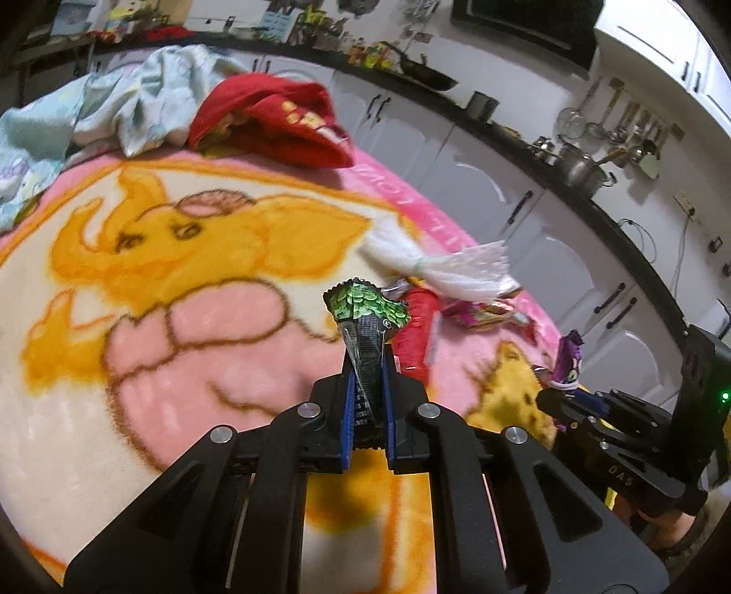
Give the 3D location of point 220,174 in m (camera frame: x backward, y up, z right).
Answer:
(-0.277, 0.135, -0.168)

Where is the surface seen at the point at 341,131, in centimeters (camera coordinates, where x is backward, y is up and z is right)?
(-34.4, 21.9, -3.3)

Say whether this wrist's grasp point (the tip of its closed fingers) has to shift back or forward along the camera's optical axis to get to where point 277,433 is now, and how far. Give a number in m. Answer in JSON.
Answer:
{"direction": "back", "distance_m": 0.063}

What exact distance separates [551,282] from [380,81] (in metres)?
1.077

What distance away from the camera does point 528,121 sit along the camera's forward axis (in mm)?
1033

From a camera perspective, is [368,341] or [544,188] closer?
[368,341]

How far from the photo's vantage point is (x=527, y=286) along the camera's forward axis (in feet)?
2.566

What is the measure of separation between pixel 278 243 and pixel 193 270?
0.082m

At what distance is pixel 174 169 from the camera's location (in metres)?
0.250

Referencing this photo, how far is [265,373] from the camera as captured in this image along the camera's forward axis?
6.17 inches

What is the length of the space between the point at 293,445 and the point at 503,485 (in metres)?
0.057

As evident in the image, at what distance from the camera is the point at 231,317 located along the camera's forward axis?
17.1cm

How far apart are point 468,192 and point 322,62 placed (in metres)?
1.060

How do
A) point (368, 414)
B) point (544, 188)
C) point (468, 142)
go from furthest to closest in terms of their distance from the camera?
point (468, 142) > point (544, 188) > point (368, 414)

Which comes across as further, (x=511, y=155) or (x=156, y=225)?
(x=511, y=155)

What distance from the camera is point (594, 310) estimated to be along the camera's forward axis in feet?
2.042

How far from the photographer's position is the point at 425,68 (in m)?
0.975

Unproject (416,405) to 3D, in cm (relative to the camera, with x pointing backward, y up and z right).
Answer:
(-8.1, -3.6, 1.6)

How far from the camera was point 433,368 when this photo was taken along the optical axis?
8.39 inches

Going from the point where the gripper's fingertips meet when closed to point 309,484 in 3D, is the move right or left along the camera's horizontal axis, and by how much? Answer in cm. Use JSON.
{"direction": "left", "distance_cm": 2.9}

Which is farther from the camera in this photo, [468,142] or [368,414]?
[468,142]

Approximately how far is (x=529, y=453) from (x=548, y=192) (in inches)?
33.54

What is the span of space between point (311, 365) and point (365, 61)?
198.4cm

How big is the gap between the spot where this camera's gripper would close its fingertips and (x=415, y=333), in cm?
7.5

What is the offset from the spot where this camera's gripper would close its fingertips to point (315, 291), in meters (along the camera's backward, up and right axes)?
(-0.089, 0.034, -0.039)

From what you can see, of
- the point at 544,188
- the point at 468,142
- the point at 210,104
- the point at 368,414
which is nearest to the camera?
the point at 368,414

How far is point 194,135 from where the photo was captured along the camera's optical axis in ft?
0.899
